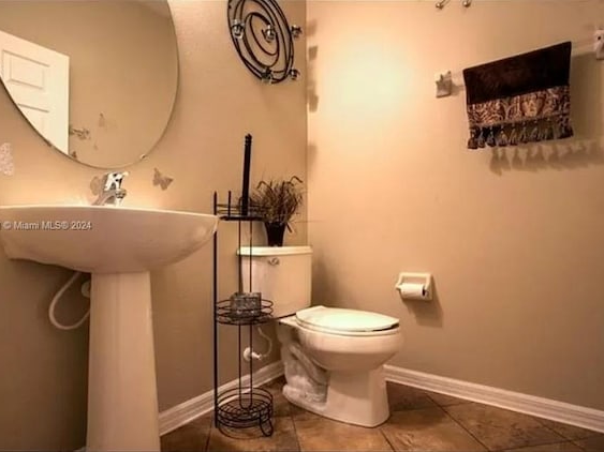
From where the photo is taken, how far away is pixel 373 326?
4.68 feet

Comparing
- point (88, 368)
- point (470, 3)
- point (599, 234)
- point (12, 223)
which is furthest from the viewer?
point (470, 3)

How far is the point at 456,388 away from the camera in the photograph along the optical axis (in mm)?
1749

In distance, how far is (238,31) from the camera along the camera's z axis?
5.71 ft

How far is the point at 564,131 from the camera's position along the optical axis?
144cm

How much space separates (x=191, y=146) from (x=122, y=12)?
51 cm

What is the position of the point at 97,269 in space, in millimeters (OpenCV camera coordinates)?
(-554, 117, 1031)

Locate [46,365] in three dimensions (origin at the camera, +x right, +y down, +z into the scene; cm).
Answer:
(-74, 41, 111)

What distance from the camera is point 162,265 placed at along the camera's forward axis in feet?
3.69

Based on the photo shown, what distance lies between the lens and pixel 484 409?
63.6 inches

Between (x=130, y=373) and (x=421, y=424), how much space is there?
109cm

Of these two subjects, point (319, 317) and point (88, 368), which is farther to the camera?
point (319, 317)

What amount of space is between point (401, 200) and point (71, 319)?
1.46m

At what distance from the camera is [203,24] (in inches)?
63.8

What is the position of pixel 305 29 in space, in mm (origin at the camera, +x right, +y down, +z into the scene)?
(18, -1150, 2253)

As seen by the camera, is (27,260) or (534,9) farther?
(534,9)

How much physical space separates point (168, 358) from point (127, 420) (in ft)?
1.24

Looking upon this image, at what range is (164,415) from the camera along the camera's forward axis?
4.63 ft

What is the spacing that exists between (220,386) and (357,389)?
0.60m

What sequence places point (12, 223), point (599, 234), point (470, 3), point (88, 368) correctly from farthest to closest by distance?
1. point (470, 3)
2. point (599, 234)
3. point (88, 368)
4. point (12, 223)

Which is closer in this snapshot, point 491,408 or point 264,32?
point 491,408

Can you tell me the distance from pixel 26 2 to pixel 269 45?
3.65ft

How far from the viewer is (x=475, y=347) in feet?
5.62
